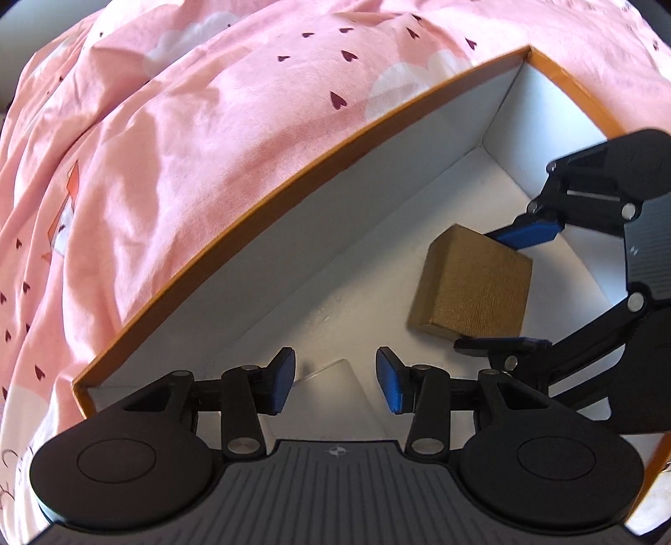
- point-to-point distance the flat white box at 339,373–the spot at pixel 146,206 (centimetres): 19.0
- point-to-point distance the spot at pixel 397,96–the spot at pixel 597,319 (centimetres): 20.0
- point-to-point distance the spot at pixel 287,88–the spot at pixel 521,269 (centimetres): 19.9
